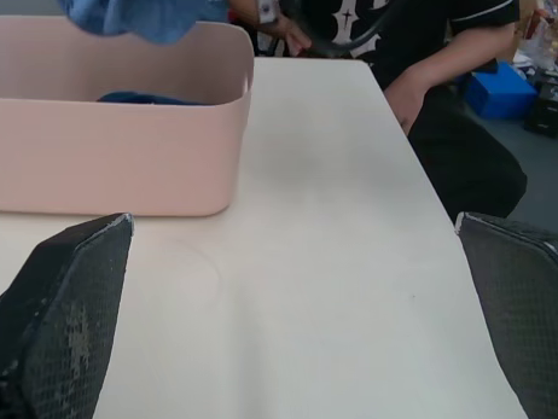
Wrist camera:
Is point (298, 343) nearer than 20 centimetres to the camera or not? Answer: no
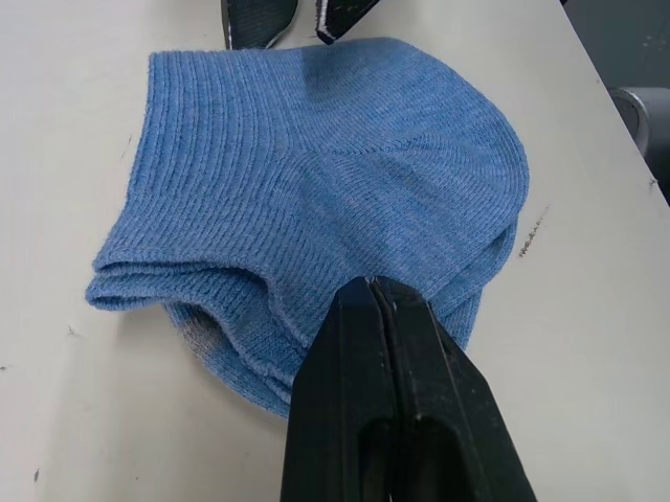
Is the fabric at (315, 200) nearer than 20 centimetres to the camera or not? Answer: yes
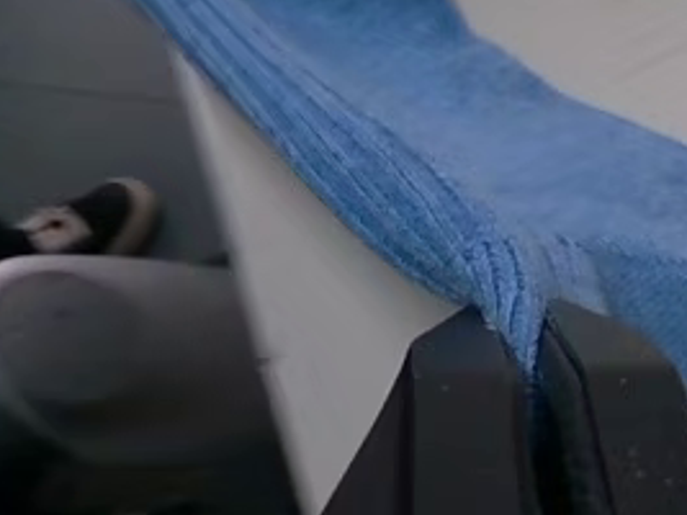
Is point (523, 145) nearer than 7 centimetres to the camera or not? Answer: no
